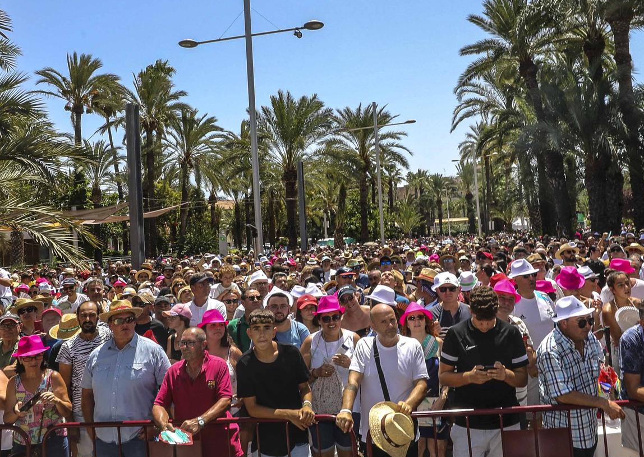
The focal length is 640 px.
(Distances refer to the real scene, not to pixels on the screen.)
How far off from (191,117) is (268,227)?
2211cm

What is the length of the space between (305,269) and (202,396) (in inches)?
254

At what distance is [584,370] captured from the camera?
165 inches

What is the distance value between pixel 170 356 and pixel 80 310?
7.85 feet

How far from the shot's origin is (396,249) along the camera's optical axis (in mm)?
20602

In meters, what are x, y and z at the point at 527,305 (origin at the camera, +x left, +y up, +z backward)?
(-1.99, -0.75, -6.12)

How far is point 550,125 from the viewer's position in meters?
23.8

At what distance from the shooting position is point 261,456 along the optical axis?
4.60 meters

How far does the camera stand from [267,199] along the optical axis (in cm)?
4708

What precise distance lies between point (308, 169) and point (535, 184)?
13.9 meters

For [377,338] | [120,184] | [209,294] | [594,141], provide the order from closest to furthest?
[377,338], [209,294], [594,141], [120,184]

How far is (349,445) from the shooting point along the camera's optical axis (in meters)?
4.94

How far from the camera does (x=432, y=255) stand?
56.1 feet

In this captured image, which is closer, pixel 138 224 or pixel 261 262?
pixel 138 224

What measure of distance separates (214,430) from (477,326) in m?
1.95

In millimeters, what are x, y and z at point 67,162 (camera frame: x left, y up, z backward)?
(6083, 1625, -16083)

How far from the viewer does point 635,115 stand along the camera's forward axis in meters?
22.8

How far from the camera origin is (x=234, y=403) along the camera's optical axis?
4.81 meters

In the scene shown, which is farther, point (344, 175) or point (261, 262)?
point (344, 175)

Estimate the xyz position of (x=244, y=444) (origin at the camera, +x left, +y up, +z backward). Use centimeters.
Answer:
(70, -201, -620)

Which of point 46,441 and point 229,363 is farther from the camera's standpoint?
point 229,363

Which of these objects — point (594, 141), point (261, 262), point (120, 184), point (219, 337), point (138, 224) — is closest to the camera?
point (219, 337)

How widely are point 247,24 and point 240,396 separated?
451 inches
